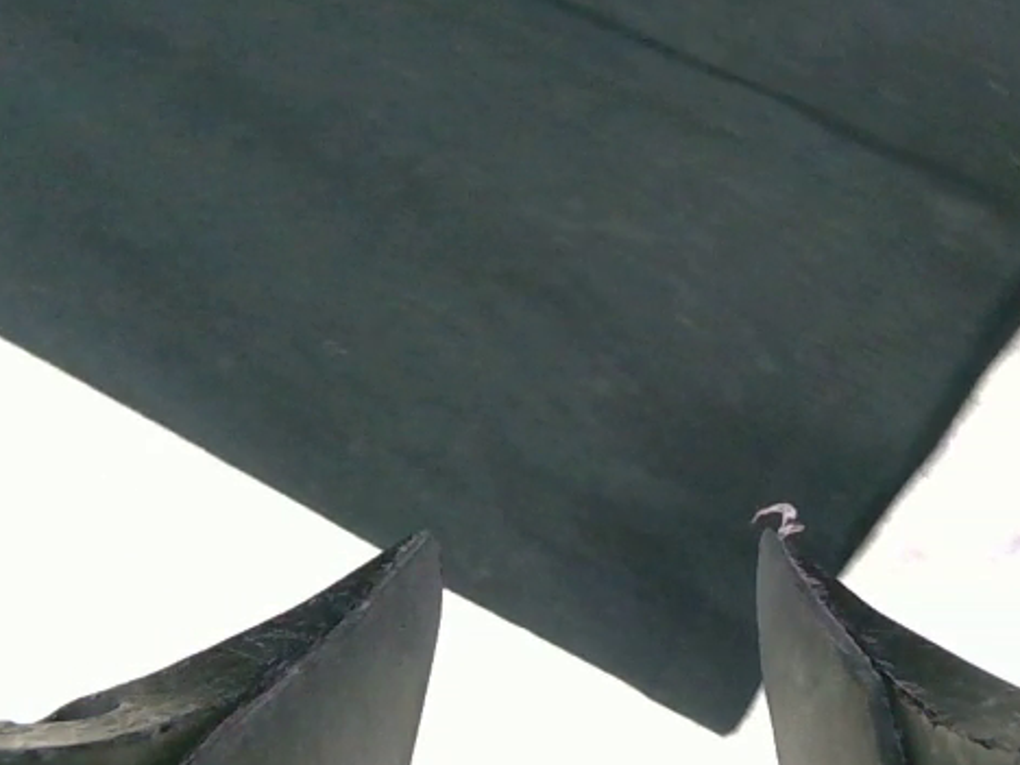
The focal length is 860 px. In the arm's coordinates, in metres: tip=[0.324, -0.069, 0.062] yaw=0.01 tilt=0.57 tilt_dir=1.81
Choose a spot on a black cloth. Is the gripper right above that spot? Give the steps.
Black cloth: at (561, 251)
Going straight down, the gripper lands at: (636, 463)
Error right in the image: about -0.017 m
Error up in the image: about 0.047 m
Image right, in the arm's axes = (cos(yaw), sin(yaw)) = (cos(0.01), sin(0.01)) = (1.000, 0.010)
Image up, in the arm's axes = (-sin(yaw), cos(yaw)) = (-0.010, 1.000)
Move = error right * image right + error up * image up = -0.017 * (1.000, 0.010) + 0.047 * (-0.010, 1.000) = (-0.017, 0.047) m
New position = tip + move = (0.324, -0.069) + (-0.017, 0.047) = (0.307, -0.022) m
Distance to move = sqrt((-0.017)^2 + 0.047^2) = 0.050 m
Lined up (within 0.02 m)? 0.050 >= 0.02, so no
